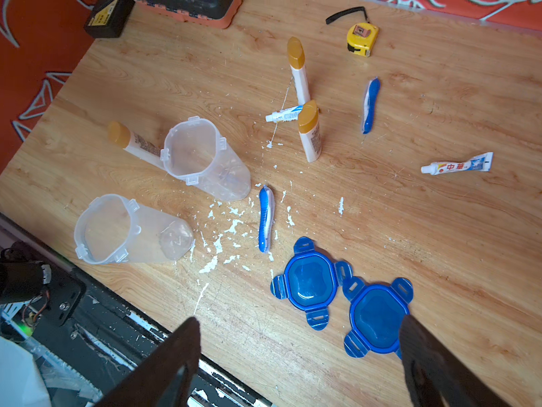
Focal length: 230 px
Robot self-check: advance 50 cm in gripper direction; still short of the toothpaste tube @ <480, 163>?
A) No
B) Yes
A
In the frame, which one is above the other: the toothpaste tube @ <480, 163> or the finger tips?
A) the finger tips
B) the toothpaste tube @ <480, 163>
B
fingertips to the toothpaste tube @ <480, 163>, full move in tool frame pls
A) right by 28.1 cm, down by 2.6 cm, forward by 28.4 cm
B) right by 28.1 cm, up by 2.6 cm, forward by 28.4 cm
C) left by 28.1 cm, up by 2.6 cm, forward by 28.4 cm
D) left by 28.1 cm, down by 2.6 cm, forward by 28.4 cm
A
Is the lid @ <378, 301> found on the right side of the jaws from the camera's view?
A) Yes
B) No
A
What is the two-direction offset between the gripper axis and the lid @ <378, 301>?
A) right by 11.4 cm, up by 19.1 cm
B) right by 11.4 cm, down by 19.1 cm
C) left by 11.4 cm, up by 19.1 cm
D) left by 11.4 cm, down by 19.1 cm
B
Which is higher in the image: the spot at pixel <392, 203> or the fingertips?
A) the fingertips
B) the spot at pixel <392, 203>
B
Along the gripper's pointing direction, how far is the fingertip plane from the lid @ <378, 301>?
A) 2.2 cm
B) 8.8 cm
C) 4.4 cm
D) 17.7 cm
D
